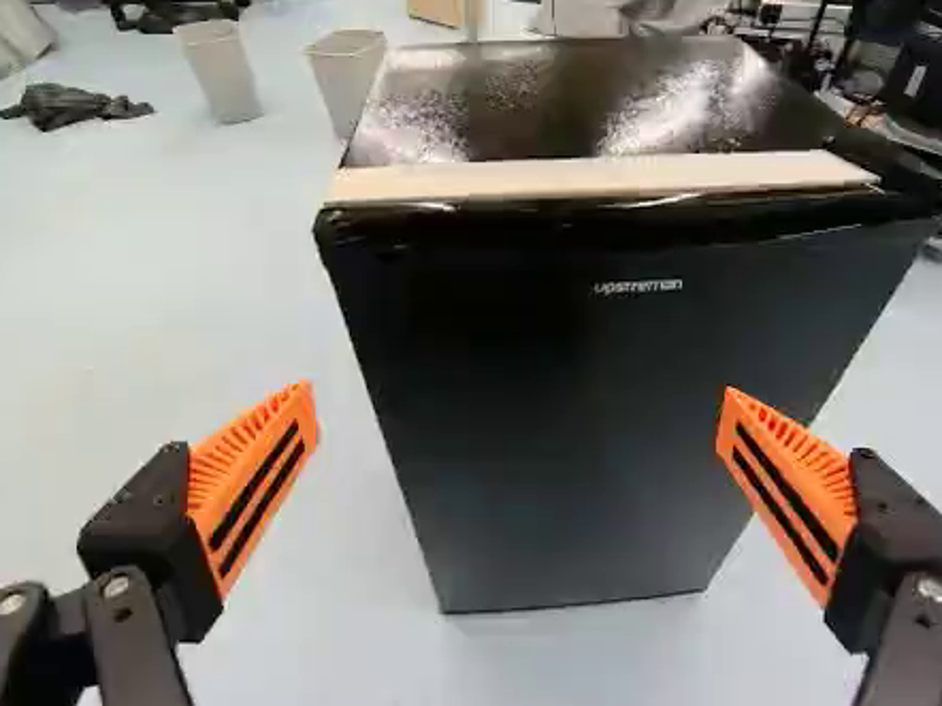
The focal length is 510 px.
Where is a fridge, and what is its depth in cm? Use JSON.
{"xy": [567, 107], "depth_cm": 49.9}
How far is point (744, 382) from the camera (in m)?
0.491
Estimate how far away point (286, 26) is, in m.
3.525
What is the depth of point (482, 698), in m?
0.743
